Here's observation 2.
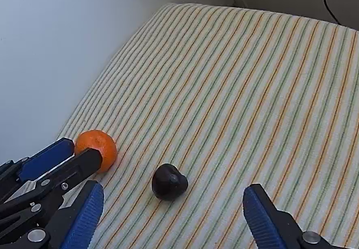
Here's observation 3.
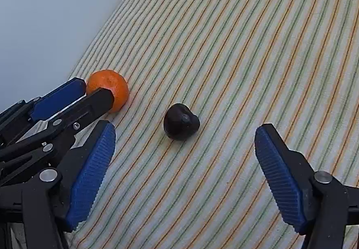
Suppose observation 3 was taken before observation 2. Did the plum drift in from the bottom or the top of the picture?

The top.

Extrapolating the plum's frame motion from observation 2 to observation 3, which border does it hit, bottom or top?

Top.

